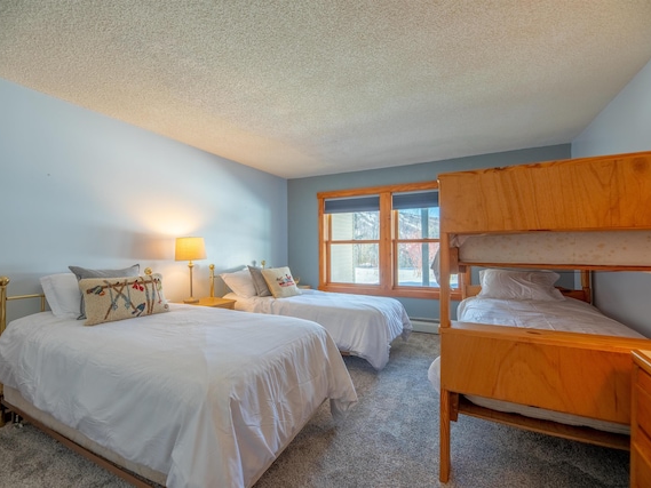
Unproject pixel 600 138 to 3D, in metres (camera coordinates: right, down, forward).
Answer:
(2.72, -1.04, 2.62)

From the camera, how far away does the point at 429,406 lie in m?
2.13

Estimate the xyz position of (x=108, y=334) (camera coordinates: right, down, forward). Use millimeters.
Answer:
(-1307, 546, 1717)

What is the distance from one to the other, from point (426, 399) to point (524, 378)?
1149 mm

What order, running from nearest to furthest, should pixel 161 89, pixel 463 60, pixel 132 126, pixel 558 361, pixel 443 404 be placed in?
1. pixel 558 361
2. pixel 443 404
3. pixel 463 60
4. pixel 161 89
5. pixel 132 126

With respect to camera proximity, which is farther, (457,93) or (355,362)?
(355,362)

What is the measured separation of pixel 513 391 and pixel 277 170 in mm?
4222

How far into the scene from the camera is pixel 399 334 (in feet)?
10.6

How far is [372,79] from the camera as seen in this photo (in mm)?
2078

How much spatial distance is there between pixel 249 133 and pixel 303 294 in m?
2.10

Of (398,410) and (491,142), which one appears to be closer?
(398,410)

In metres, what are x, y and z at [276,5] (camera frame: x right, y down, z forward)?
(-0.25, -1.25, 1.45)

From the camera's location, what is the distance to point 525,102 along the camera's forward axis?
239cm

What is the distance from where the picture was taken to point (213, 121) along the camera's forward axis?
2.81 meters

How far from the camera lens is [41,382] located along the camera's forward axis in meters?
1.65

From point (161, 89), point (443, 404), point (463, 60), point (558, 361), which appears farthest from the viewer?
point (161, 89)

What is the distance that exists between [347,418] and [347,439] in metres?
0.23

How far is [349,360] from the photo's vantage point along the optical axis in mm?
3142

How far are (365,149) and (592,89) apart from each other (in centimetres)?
218

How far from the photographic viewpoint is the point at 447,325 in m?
1.45

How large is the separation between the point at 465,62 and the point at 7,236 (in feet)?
11.6

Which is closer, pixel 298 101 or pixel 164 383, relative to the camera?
pixel 164 383

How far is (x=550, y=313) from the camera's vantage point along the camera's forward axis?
7.48 feet
